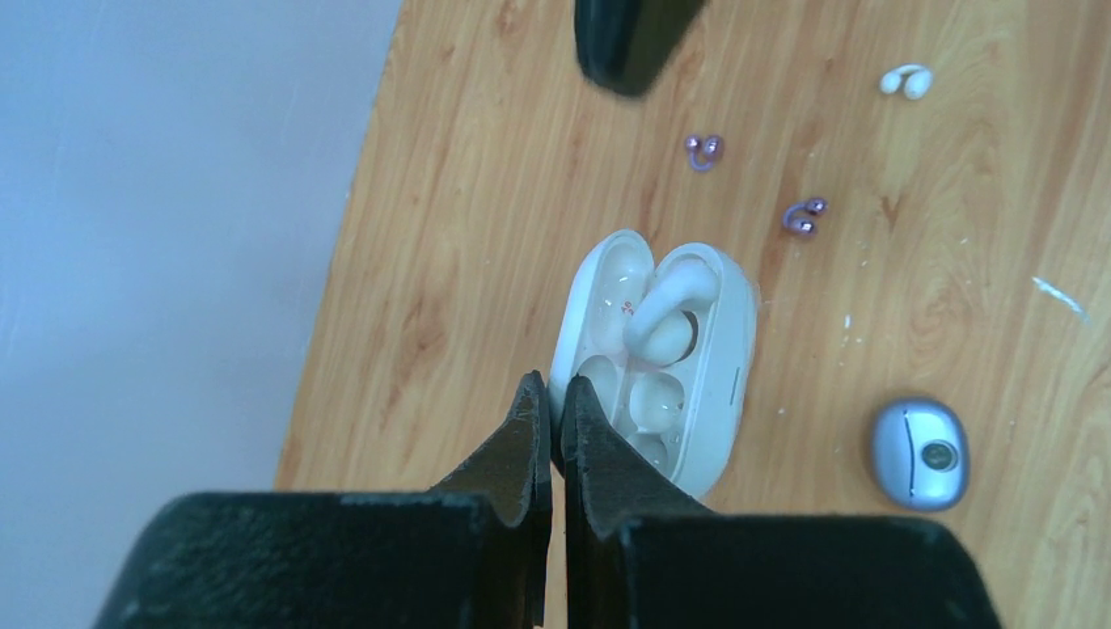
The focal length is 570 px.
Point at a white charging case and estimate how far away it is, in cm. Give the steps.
Location: (672, 405)
Opposite edges: (560, 335), (746, 382)
Size in the image = sqrt((746 - 560)^2 + (382 - 335)^2) = 192 px
Real size: about 4.8 cm
Depth = focal length * real size / size in the image = 570 * 4.8 / 192 = 14.2 cm
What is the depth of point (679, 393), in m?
0.140
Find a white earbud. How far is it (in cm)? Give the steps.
Location: (658, 328)
Opposite edges: (646, 361), (697, 260)
Size in the image = sqrt((697 - 646)^2 + (361 - 260)^2) = 113 px
Real size: about 2.7 cm
Depth = focal length * real size / size in the image = 570 * 2.7 / 113 = 13.6 cm
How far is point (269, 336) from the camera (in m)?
0.557
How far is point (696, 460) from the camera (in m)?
0.135
